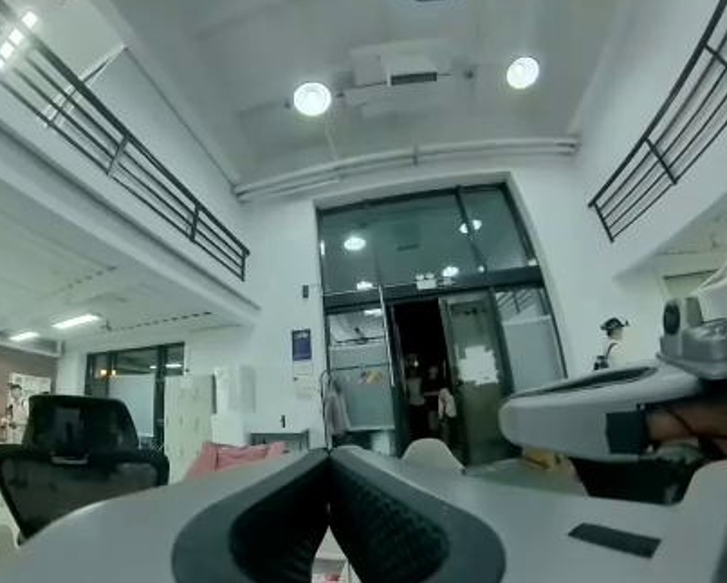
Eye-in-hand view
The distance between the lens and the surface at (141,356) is 172 inches.
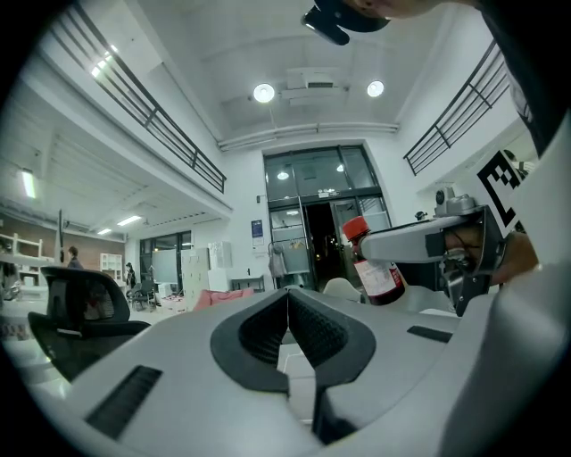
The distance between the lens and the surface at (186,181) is 79 inches.
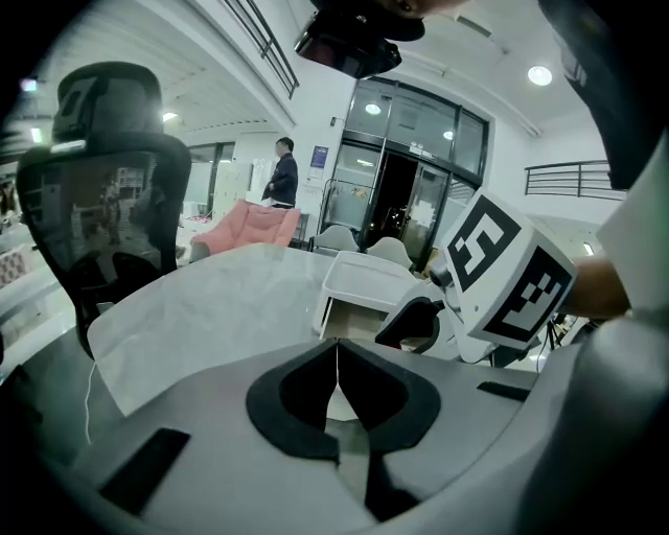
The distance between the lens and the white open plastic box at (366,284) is 13 inches.
